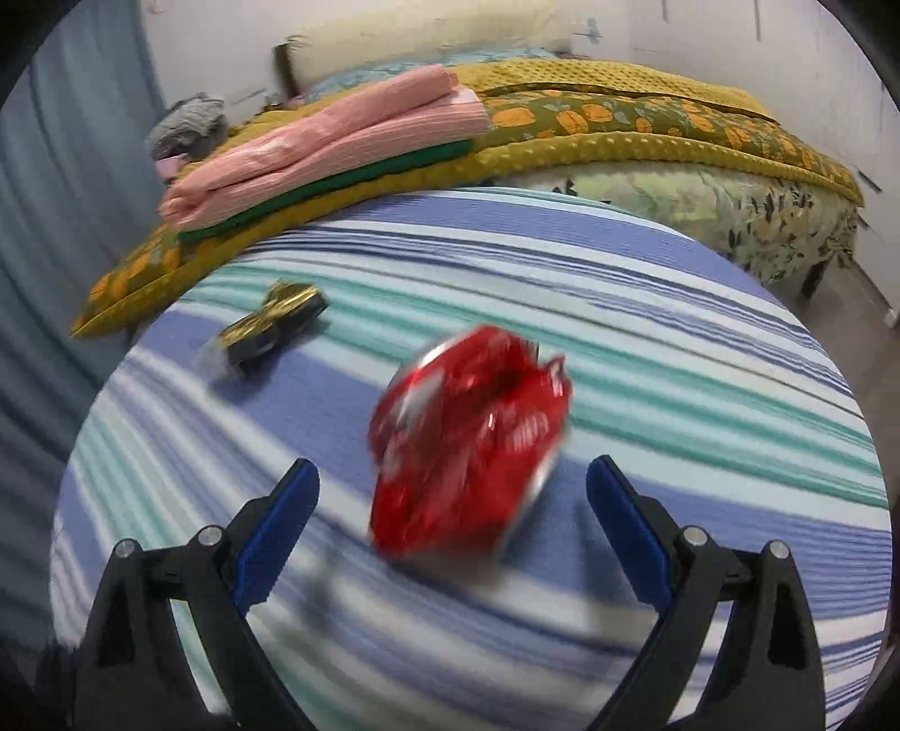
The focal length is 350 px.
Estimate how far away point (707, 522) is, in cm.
10.5
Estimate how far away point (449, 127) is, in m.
0.258
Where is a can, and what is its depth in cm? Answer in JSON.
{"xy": [470, 445], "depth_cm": 9.5}
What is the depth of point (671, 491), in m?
0.117
